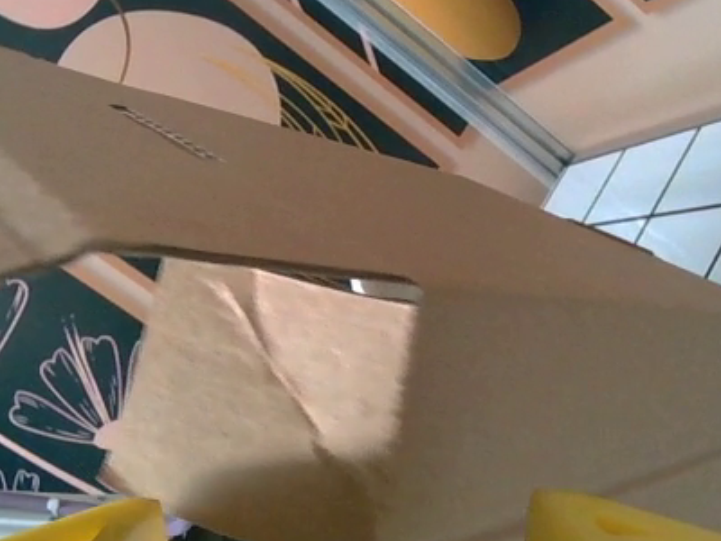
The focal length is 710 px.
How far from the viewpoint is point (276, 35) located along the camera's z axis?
814 mm

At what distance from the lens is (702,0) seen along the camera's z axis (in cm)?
57.3

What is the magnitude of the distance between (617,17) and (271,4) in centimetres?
38.1

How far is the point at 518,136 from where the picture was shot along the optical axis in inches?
34.57

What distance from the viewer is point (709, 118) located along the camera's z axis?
641 mm

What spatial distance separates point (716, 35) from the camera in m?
0.593

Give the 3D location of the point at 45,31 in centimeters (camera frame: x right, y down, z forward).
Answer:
(-33.5, -25.5, 74.0)

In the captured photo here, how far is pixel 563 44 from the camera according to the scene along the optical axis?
717 millimetres

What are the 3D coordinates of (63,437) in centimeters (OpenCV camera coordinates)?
(-31.2, 17.5, 73.2)

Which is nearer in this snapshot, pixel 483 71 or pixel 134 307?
pixel 134 307

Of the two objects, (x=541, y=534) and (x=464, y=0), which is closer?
(x=541, y=534)

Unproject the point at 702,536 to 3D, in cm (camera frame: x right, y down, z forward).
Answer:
(3.6, 2.8, 7.7)

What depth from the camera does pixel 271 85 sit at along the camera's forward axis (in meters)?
0.811

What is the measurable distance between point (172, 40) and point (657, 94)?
51.0cm

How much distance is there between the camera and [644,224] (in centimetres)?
62.3

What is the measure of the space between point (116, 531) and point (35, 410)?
728mm

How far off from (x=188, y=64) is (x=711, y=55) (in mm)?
521

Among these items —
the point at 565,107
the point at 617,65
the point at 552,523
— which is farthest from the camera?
the point at 565,107

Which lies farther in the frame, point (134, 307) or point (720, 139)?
point (134, 307)

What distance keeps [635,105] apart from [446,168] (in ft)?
0.743

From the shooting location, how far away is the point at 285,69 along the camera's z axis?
81.6 centimetres

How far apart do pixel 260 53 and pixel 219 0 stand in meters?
0.073

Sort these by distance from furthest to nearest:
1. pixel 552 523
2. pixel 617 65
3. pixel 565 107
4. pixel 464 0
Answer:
pixel 565 107
pixel 464 0
pixel 617 65
pixel 552 523
